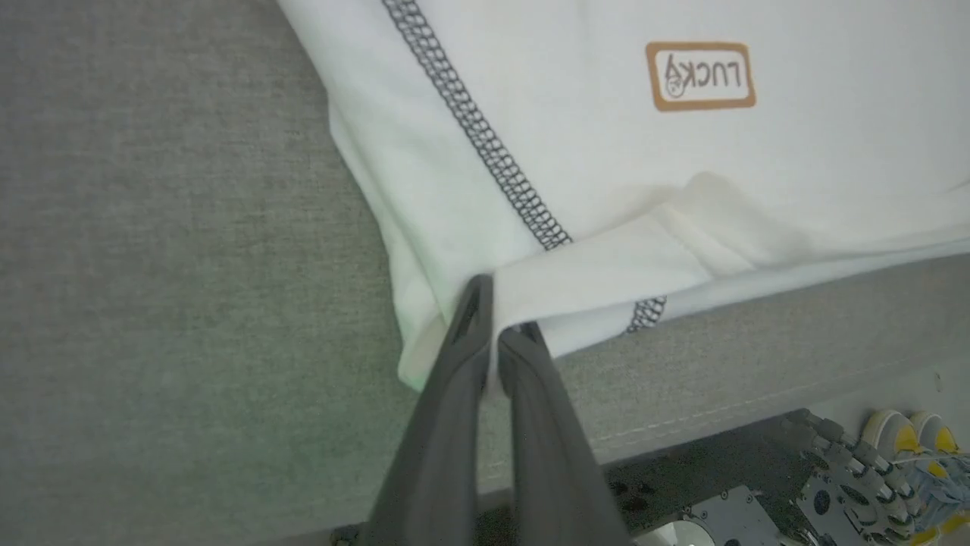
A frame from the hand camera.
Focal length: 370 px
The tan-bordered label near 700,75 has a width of 2.4 centimeters.
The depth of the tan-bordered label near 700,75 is 13.4 centimeters.
